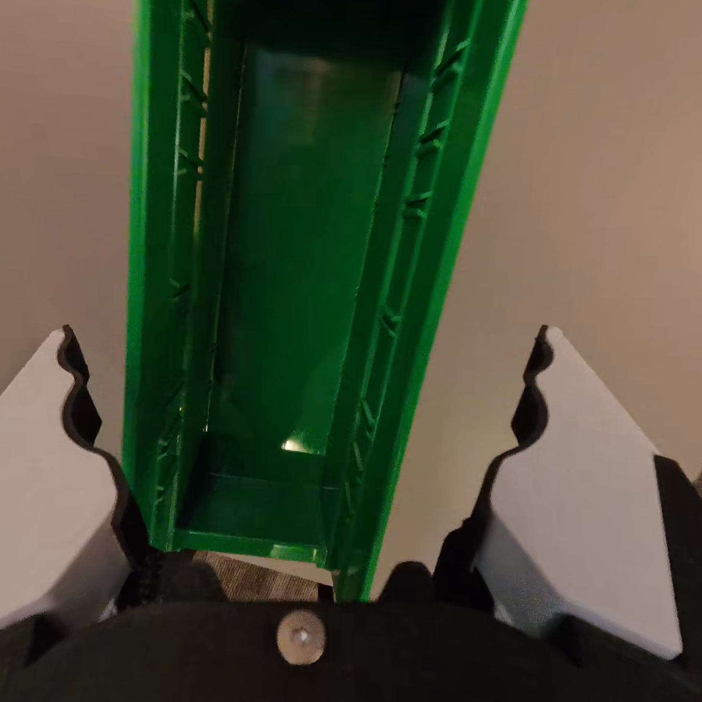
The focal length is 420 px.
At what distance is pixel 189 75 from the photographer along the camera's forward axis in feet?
0.445

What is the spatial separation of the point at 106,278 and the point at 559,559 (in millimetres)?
298

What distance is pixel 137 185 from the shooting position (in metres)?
0.117

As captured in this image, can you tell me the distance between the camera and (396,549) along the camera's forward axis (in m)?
0.366

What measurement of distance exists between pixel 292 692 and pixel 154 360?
0.410 feet

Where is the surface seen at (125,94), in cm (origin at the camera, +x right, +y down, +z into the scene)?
(-13.8, -15.6, 23.9)

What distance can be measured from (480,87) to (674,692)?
138mm

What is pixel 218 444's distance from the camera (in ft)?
0.831

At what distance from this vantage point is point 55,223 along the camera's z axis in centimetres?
25.6

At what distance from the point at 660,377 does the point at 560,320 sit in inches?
3.68

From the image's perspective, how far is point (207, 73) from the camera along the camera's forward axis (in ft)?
0.501

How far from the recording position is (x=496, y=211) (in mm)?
286

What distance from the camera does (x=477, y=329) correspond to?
0.311m

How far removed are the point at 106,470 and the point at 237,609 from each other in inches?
1.44

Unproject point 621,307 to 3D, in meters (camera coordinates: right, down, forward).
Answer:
(0.188, -0.030, 0.317)

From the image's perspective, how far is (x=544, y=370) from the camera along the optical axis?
107 millimetres

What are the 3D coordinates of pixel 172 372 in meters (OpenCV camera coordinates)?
(-0.076, 0.009, 0.169)
